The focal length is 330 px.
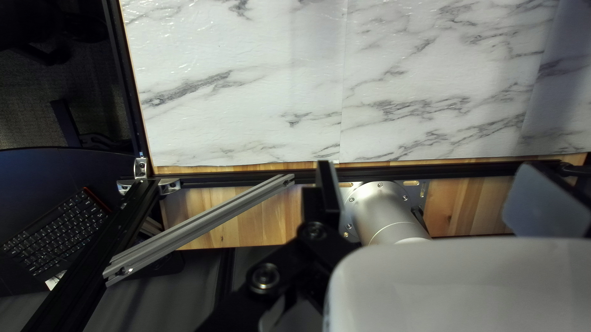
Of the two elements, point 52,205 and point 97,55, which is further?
point 97,55

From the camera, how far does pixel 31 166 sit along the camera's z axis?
0.712 metres

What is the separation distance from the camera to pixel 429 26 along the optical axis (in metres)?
0.470

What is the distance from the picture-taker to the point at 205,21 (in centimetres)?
44.5

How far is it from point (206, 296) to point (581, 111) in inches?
37.55

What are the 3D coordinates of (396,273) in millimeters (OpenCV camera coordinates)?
(23, 23, 70)

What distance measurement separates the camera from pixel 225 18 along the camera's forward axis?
1.463 feet

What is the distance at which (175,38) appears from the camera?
0.453 metres

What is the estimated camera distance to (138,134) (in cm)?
50.8

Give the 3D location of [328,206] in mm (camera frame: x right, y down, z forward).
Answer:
(13, 13, 109)

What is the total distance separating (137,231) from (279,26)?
0.339 metres

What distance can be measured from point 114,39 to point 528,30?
1.968 feet

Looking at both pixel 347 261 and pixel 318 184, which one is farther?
pixel 318 184

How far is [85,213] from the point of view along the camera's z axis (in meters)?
0.745

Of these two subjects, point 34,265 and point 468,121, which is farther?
point 34,265

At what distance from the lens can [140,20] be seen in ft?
1.444

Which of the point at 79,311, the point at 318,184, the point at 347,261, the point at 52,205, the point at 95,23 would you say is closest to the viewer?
the point at 347,261

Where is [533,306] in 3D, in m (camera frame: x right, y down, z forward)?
(0.047, 0.026, 0.062)

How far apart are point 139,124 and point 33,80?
1119 millimetres

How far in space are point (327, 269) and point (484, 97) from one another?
547mm

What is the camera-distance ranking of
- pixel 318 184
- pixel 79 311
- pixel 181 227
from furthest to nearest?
pixel 181 227, pixel 79 311, pixel 318 184

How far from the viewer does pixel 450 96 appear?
1.692 feet

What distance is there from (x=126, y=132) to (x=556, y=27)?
1428mm
